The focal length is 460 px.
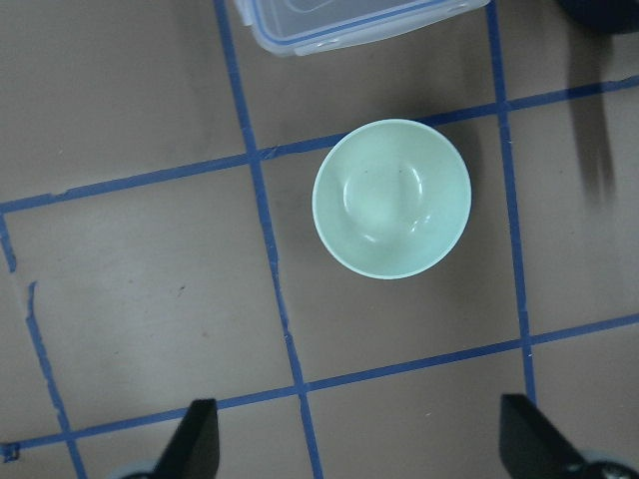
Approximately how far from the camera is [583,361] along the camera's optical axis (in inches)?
19.37

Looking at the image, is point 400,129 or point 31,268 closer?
point 400,129

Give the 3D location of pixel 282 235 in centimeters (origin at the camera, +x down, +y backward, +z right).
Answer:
(-0.4, -45.2, -3.8)

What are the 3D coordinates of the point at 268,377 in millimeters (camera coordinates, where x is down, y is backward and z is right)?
(143, -479, -55)

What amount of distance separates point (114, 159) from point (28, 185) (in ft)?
0.277

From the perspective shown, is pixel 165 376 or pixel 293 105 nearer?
pixel 293 105

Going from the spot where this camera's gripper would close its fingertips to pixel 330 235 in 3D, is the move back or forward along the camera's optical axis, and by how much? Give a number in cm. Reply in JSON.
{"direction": "forward", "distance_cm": 25.0}

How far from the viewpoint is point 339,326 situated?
0.472 meters

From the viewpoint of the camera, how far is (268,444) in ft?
1.620

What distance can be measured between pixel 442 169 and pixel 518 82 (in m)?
0.117

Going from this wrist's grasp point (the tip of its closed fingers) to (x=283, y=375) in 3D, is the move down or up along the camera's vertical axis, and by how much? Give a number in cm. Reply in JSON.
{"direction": "down", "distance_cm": 8.3}

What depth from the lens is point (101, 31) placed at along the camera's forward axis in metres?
0.410

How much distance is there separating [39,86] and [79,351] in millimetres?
256

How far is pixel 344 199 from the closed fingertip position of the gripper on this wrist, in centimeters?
29.7

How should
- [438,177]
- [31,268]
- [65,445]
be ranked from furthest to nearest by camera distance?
[65,445] → [31,268] → [438,177]

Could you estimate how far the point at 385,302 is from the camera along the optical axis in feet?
1.541

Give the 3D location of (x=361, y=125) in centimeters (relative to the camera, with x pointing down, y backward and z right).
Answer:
(-10.7, -43.5, 3.8)

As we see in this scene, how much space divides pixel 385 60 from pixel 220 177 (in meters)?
0.187

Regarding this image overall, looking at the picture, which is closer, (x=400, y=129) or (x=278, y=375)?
(x=400, y=129)

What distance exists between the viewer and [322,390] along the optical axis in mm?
485

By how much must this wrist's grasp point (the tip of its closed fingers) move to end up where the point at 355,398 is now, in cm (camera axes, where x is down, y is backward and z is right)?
(11.0, -32.8, 2.4)

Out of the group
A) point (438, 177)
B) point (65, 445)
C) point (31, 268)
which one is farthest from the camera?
point (65, 445)

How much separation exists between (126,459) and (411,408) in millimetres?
307

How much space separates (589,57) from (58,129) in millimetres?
496

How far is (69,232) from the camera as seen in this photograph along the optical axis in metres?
0.441

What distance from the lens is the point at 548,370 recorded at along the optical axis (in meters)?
0.492

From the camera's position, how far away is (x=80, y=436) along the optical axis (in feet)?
1.584
